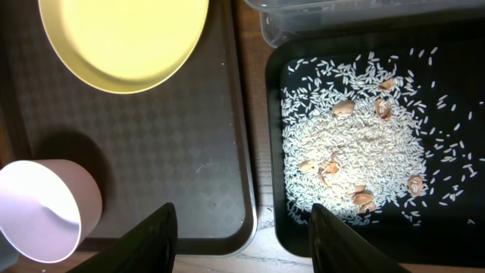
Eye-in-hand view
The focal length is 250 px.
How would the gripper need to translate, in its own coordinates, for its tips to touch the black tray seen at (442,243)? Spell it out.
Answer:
nineteen centimetres to the right, then eleven centimetres down, then nine centimetres forward
